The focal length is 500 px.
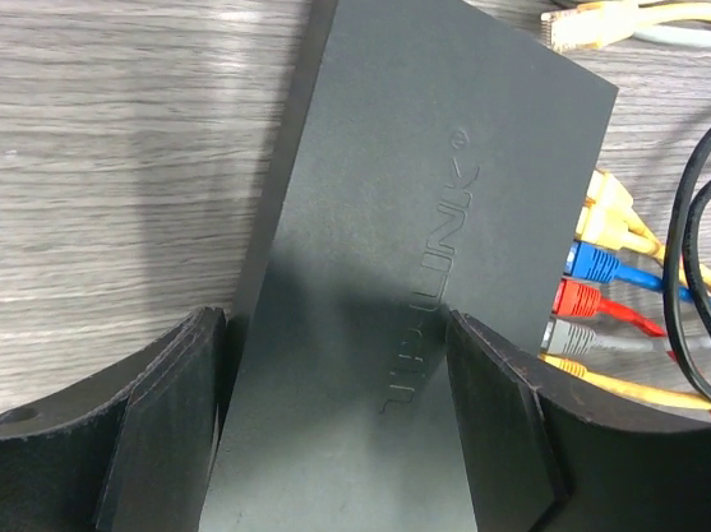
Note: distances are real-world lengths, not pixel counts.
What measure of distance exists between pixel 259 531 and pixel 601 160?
17.9cm

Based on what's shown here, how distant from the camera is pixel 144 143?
0.454 ft

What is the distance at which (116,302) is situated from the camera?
0.145 m

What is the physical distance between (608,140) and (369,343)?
0.130m

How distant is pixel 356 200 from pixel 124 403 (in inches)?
3.01

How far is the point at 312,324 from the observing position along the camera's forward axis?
0.134 m

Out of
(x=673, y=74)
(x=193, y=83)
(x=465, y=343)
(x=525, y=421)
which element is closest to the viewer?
(x=525, y=421)

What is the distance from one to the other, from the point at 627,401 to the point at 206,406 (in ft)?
0.276

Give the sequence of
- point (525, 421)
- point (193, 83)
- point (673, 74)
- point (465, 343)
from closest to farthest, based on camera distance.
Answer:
point (525, 421) < point (465, 343) < point (193, 83) < point (673, 74)

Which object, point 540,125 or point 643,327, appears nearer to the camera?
point 540,125

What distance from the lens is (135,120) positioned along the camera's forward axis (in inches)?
5.37

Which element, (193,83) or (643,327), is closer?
(193,83)

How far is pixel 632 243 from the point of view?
18.7 centimetres

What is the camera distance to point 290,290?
130 millimetres

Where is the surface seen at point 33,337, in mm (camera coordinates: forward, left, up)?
(139, 91, -20)

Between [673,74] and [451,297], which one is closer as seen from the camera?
[451,297]

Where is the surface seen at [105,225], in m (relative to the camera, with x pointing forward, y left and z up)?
(0.139, 0.070, 0.012)

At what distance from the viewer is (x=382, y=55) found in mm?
128

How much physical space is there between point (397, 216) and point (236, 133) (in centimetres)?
5.4

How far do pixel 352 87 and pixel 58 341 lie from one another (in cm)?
10.9

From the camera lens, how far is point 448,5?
5.22 inches

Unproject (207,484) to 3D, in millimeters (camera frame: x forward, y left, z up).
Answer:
(115, 34, -51)

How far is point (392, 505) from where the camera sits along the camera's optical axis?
6.12 inches
